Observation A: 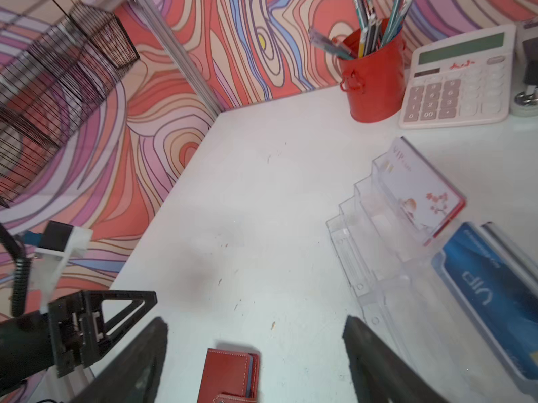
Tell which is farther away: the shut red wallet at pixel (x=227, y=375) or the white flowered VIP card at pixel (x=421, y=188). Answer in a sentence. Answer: In this photo, of the shut red wallet at pixel (x=227, y=375) and the white flowered VIP card at pixel (x=421, y=188), the more distant one is the shut red wallet.
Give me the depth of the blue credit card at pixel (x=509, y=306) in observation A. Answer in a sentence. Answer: Relative to the camera, the blue credit card at pixel (x=509, y=306) in observation A sits at a depth of 14.8 cm.
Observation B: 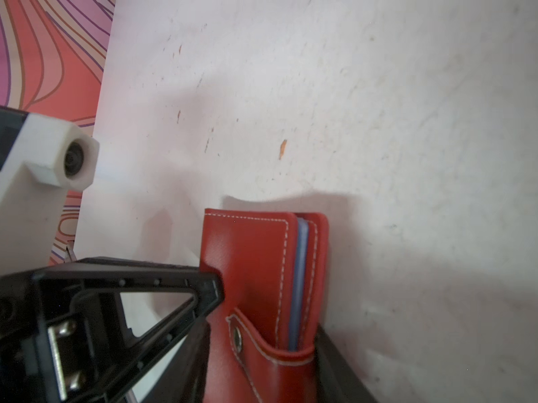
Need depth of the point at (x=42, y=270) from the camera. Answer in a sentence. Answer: The distance between the camera and the point at (x=42, y=270) comes out to 8.4 cm.
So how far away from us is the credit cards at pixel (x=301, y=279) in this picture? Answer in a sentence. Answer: Relative to the camera, the credit cards at pixel (x=301, y=279) sit at a depth of 8.5 cm.
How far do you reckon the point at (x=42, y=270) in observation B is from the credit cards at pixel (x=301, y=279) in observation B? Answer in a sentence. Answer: The Euclidean distance from the point at (x=42, y=270) in observation B to the credit cards at pixel (x=301, y=279) in observation B measures 10.3 cm.
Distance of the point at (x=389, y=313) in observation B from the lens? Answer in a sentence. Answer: The point at (x=389, y=313) in observation B sits 8.1 cm from the camera.
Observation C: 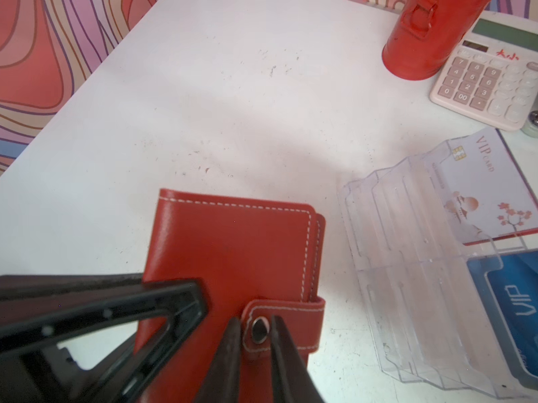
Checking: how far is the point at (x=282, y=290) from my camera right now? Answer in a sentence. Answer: The camera is separated from the point at (x=282, y=290) by 10.2 cm.
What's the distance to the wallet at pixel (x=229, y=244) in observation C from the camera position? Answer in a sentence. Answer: By my estimate, the wallet at pixel (x=229, y=244) in observation C is 9.3 cm from the camera.
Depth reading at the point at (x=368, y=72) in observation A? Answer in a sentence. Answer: Seen from the camera, the point at (x=368, y=72) in observation A lies at a depth of 35.0 cm.
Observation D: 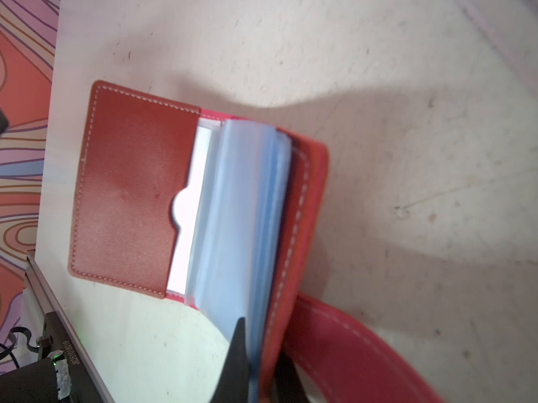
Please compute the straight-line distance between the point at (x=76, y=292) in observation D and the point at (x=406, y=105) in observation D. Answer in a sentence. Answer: The distance from the point at (x=76, y=292) in observation D to the point at (x=406, y=105) in observation D is 35.6 cm.
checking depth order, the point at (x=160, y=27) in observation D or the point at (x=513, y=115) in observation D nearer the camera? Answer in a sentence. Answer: When the point at (x=160, y=27) in observation D and the point at (x=513, y=115) in observation D are compared by distance to the camera, the closer is the point at (x=513, y=115) in observation D.
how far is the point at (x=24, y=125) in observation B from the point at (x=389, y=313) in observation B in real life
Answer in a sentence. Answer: The 3D distance between the point at (x=389, y=313) in observation B and the point at (x=24, y=125) in observation B comes to 17.4 cm.
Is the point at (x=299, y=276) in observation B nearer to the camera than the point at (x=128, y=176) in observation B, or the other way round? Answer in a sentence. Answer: Out of the point at (x=128, y=176) in observation B and the point at (x=299, y=276) in observation B, closest to the camera is the point at (x=299, y=276) in observation B.
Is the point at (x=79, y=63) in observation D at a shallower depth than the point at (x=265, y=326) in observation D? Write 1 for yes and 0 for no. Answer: 0
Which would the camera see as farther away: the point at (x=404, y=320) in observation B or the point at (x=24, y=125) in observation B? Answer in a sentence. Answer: Between the point at (x=24, y=125) in observation B and the point at (x=404, y=320) in observation B, the one that lies farther from the camera is the point at (x=24, y=125) in observation B.
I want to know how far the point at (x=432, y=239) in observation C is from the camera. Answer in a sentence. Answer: The camera is separated from the point at (x=432, y=239) in observation C by 23.6 cm.
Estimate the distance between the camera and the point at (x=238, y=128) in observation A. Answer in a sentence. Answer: The distance between the lens and the point at (x=238, y=128) in observation A is 64.4 cm.
